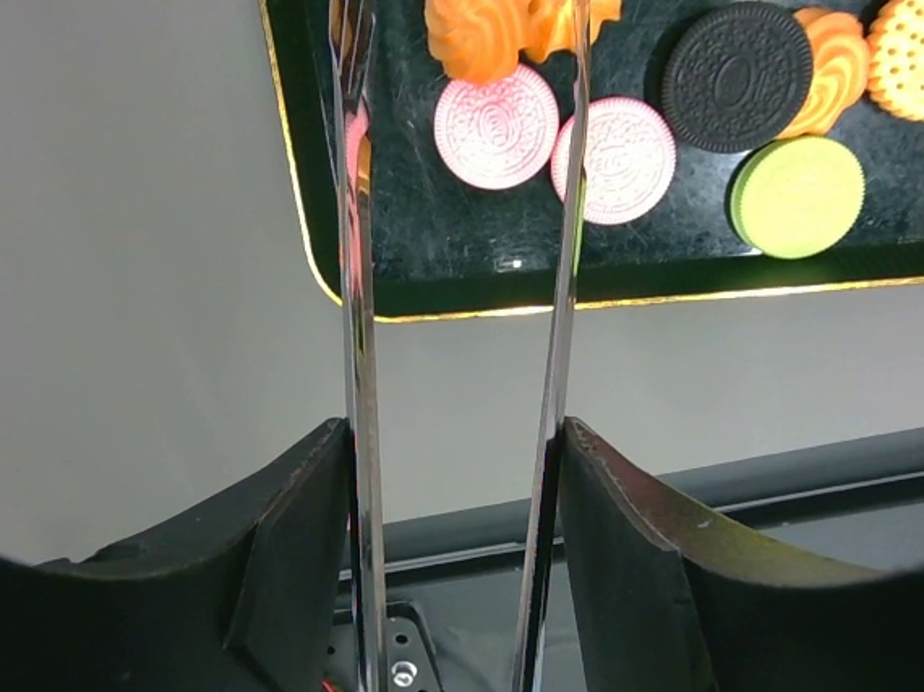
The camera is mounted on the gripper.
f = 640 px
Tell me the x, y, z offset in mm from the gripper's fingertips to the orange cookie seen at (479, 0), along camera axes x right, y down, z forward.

(9, -132, 53)

